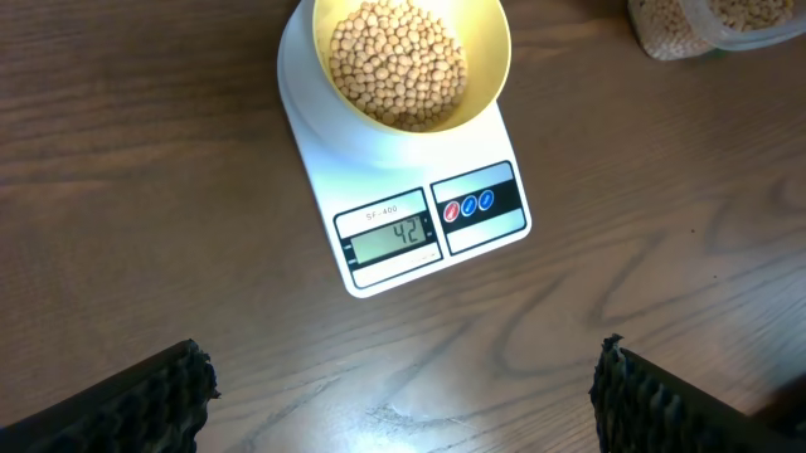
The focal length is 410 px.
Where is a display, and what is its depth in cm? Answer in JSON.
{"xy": [396, 237], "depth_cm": 29.1}
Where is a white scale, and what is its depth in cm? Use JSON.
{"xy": [421, 196], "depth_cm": 29.4}
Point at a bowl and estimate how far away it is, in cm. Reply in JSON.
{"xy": [488, 29], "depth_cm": 26.2}
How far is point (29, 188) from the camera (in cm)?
25.8
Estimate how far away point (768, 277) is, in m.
0.389
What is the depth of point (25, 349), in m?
0.251
